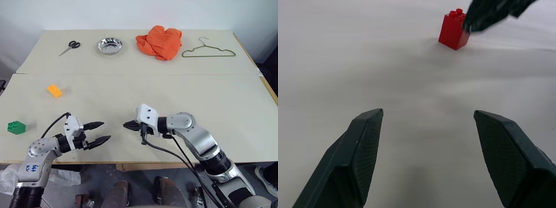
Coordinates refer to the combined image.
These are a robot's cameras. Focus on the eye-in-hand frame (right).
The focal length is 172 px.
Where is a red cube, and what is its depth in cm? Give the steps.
Location: (454, 30)
Opposite edges: (451, 48), (461, 9)
Size in the image = √((461 - 451)² + (48 - 9)²) = 40 px
Actual size ≈ 5.3 cm
Distance from the camera = focal length × actual size / size in the image = 172 × 5.3 / 40 = 22.8 cm
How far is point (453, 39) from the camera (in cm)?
23.4
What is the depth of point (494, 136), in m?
0.077
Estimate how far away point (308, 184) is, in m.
0.056
